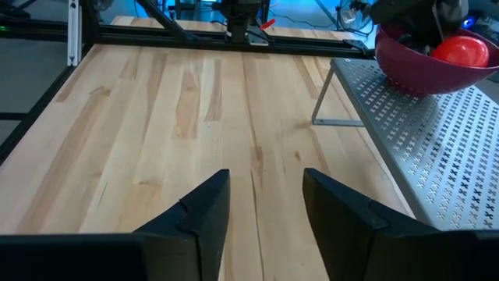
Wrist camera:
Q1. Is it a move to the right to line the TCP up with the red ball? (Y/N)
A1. Y

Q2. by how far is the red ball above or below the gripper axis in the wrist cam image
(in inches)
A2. up: 2.0 in

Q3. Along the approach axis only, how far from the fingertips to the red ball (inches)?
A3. 8.3 in

